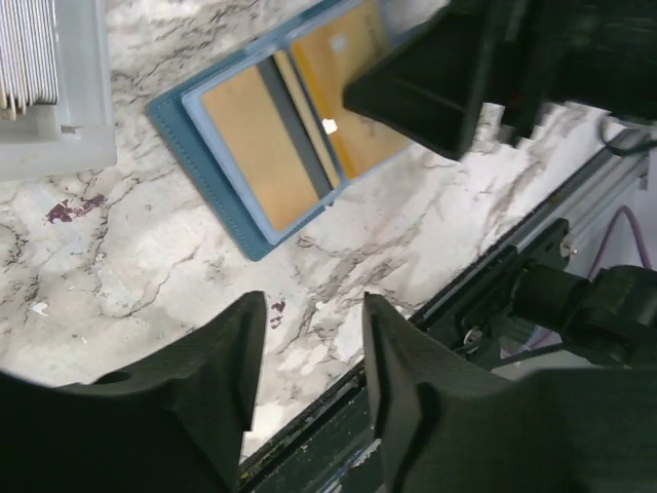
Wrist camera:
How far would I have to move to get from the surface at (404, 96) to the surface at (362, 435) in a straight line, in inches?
11.6 inches.
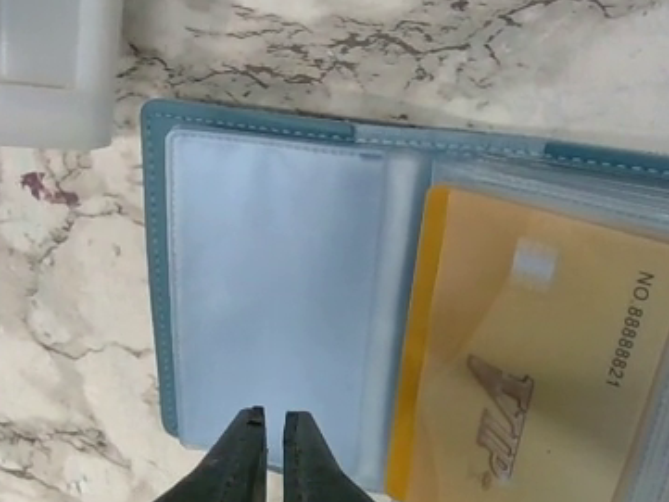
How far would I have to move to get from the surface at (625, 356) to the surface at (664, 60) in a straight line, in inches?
2.3 inches.
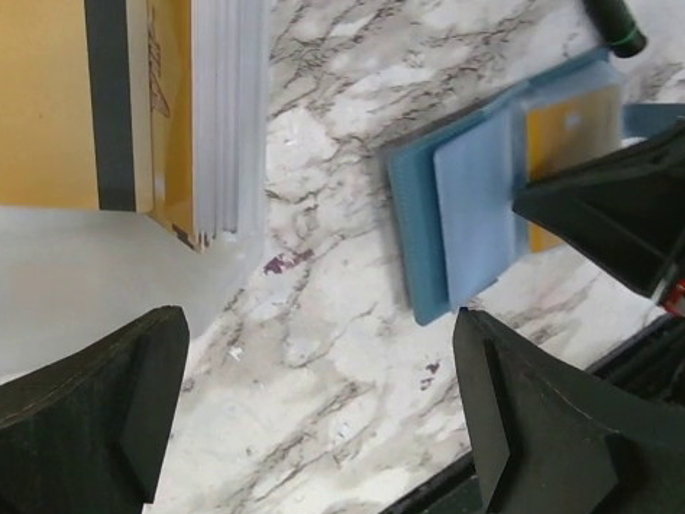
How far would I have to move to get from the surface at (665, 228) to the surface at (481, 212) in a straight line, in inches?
3.3 inches.
